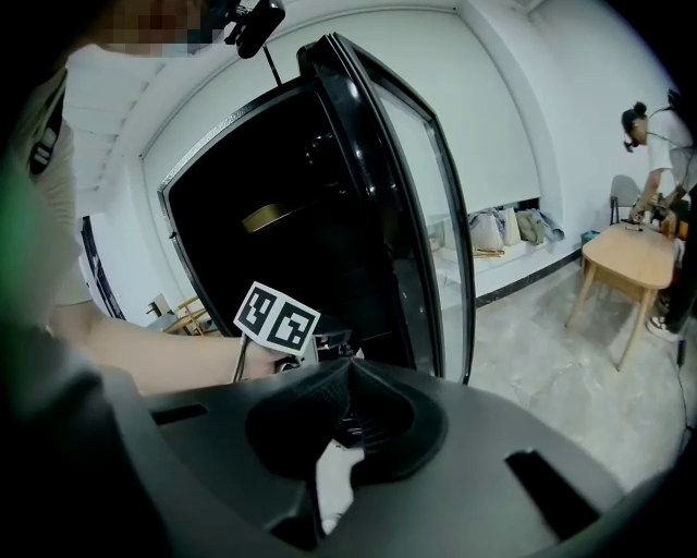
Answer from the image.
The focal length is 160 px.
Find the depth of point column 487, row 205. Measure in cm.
approx. 93.8 cm
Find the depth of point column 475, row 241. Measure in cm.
approx. 95.5 cm
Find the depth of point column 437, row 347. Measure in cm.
approx. 21.0 cm
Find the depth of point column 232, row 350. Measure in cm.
approx. 17.6 cm
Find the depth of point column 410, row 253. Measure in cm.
approx. 16.9 cm
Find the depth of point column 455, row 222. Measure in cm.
approx. 40.2 cm
